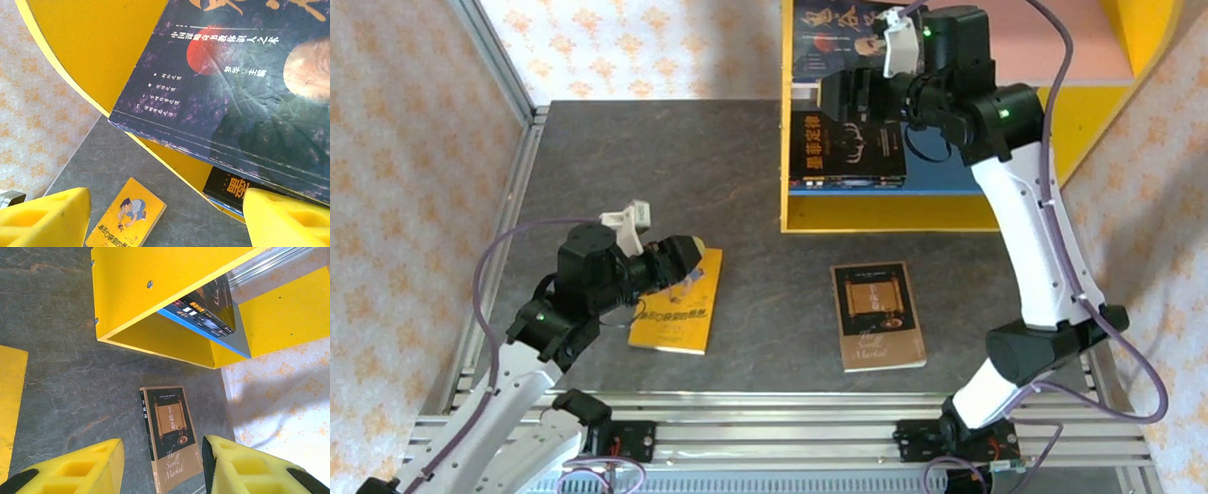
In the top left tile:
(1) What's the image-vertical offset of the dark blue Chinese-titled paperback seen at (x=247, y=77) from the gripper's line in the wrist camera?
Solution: Up 0.05 m
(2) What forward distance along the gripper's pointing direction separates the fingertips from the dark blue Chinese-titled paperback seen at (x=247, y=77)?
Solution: 0.03 m
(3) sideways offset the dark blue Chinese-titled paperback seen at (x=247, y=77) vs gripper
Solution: Right 0.04 m
